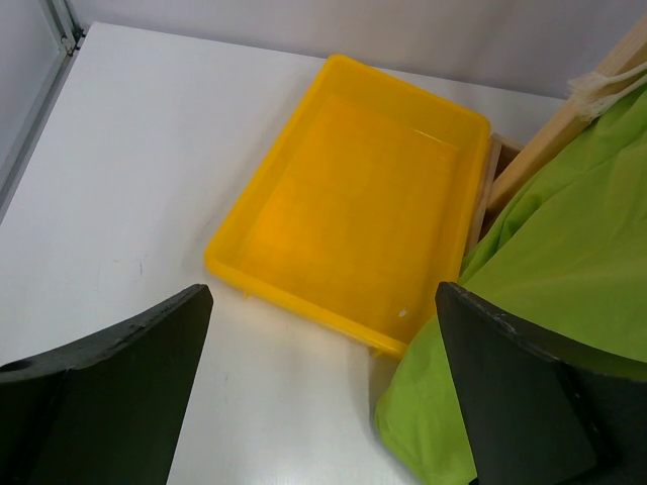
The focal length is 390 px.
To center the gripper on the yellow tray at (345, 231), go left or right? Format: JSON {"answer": "right"}
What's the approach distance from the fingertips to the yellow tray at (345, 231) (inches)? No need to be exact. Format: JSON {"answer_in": 10}
